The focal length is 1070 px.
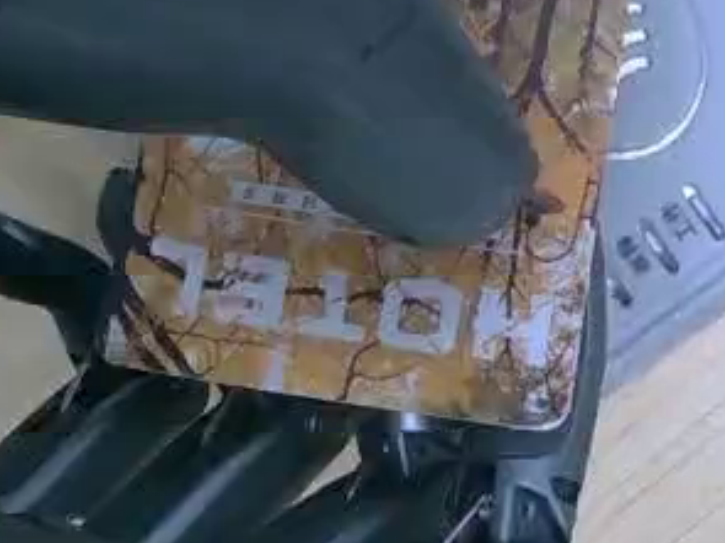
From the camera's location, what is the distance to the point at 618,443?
6.81 inches

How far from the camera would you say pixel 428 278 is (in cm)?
11.9

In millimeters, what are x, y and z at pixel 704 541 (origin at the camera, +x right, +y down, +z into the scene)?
(59, 47, 175)

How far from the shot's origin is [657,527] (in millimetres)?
175

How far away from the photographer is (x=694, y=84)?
0.441 ft

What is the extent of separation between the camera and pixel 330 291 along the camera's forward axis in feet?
0.396

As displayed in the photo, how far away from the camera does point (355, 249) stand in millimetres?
121

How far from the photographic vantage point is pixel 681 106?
13.5 centimetres

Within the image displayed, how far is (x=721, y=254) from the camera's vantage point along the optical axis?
0.453 ft

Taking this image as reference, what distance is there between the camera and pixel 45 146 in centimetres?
17.4

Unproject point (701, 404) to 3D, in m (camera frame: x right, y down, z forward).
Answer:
(0.057, 0.022, 0.171)
